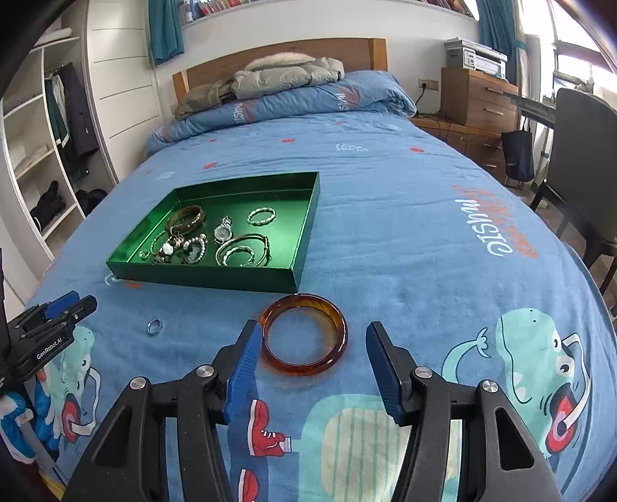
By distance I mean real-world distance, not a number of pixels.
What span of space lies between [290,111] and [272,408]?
1.242 m

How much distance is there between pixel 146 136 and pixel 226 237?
1753 millimetres

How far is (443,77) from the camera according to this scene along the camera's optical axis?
3.829ft

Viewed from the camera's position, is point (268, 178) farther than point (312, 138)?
No

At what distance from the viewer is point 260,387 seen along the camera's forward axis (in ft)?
0.544

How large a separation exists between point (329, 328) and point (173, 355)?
0.152m

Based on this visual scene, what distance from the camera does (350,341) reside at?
7.44 inches

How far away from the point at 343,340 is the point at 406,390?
0.114 m

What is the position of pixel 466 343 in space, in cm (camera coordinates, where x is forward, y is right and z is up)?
(16.8, 13.2, -6.9)

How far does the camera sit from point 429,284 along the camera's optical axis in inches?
8.70

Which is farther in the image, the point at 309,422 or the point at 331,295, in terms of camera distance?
the point at 331,295

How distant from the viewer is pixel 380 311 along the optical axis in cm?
20.7

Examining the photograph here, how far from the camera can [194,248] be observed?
0.284 m

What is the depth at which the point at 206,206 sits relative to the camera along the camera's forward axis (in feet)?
1.265

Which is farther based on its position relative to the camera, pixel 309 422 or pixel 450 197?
pixel 450 197

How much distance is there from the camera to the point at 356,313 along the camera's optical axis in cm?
20.8

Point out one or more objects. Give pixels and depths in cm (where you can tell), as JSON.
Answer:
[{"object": "green tray", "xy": [216, 280], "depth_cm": 23.2}, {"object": "amber bangle", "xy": [305, 334]}, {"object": "small silver ring", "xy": [154, 326]}, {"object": "dark chair", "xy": [582, 155]}]

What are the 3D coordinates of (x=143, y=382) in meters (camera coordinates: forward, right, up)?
(0.062, -0.062, -0.043)
